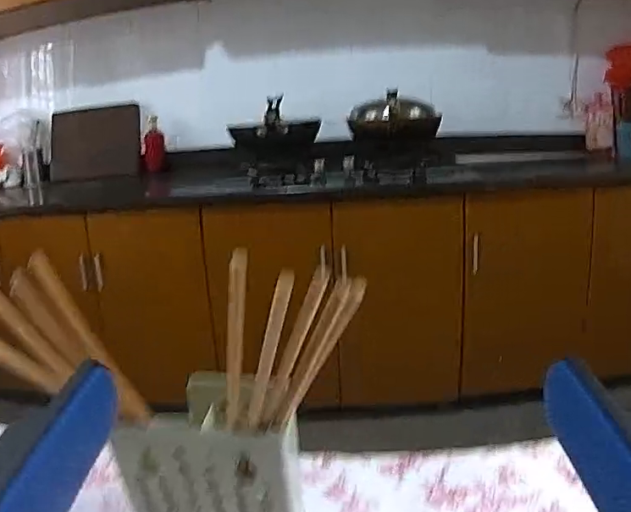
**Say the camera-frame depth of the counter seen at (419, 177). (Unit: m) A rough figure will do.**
The camera is 1.49 metres from the counter seen at (419, 177).

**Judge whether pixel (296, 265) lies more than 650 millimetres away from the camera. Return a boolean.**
true

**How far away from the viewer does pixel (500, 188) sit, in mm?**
Maybe 1392 millimetres.

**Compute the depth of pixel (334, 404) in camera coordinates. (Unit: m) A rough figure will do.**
Around 1.60 metres.

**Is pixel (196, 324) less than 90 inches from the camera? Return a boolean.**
true

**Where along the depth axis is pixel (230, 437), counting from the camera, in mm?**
It's about 308 millimetres away.

